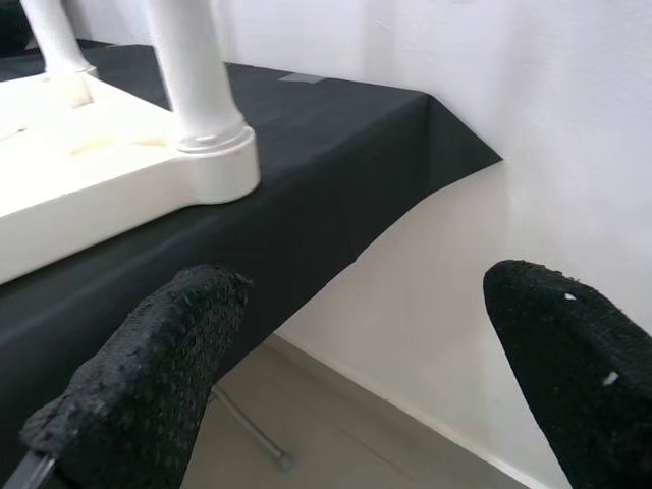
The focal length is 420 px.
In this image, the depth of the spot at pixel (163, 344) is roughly 65 mm.
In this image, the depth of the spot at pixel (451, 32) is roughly 442 mm.
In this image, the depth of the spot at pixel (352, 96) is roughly 467 mm.
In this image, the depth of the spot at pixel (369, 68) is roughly 529 mm.
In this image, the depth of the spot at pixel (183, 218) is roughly 275 mm.
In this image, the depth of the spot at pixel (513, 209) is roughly 491 mm.
